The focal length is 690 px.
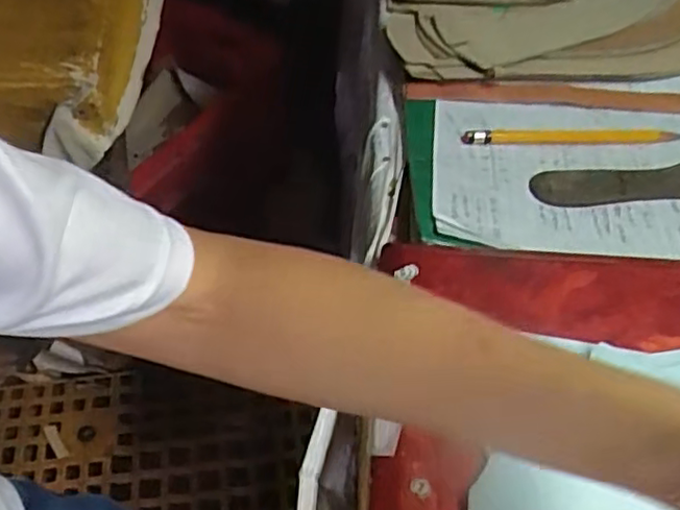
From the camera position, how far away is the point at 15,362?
121.6 centimetres

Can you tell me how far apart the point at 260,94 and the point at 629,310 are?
1046 millimetres

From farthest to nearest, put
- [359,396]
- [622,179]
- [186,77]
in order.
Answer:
[186,77] > [622,179] > [359,396]

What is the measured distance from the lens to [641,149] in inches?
22.38

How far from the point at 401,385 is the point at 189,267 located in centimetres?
9.6

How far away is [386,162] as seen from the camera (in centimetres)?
54.1

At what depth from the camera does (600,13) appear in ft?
2.27

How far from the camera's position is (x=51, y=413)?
43.43 inches

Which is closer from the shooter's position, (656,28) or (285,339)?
(285,339)

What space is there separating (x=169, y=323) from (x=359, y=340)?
0.257ft

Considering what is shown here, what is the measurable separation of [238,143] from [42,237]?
46.42 inches

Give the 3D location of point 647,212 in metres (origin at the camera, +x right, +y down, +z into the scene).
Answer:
(0.227, -0.031, 0.518)

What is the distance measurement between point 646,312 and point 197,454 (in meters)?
0.83

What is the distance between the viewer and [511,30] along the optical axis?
653 mm

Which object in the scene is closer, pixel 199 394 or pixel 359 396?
pixel 359 396

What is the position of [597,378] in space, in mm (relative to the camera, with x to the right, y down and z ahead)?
(85, 41, 230)

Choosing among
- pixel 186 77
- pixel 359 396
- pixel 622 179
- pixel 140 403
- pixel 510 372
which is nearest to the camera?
pixel 510 372

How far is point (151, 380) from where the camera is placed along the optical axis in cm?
114.4

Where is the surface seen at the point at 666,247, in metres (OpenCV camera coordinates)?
(0.229, -0.005, 0.491)

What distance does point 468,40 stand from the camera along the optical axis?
63.6 cm

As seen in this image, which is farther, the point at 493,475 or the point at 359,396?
the point at 493,475

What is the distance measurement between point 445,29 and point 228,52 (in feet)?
2.63

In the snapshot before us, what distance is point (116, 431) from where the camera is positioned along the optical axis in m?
1.09
